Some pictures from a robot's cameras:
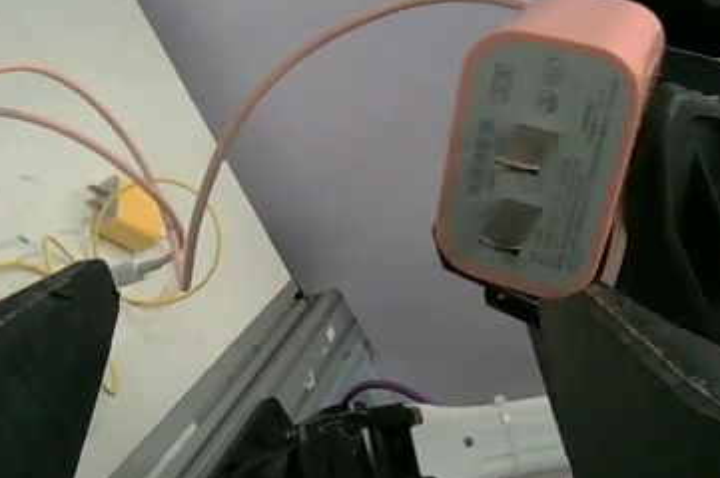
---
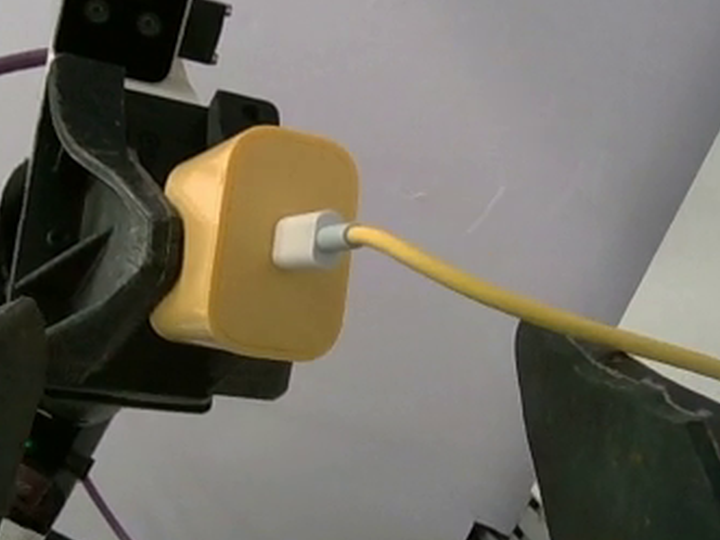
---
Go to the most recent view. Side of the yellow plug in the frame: left.
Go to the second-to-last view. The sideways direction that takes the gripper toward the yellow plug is left.
